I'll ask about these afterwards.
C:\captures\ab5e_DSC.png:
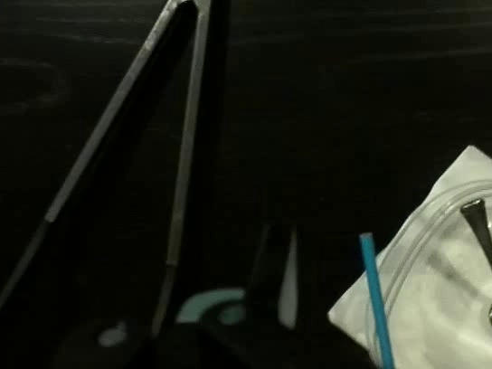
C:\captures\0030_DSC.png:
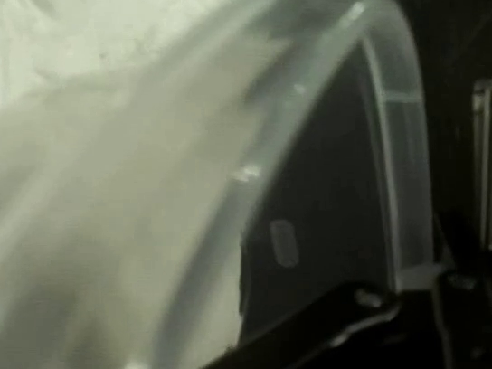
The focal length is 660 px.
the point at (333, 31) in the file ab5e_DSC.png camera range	457 millimeters
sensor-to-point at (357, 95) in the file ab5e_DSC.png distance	461 millimeters
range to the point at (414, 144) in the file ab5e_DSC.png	460 millimeters
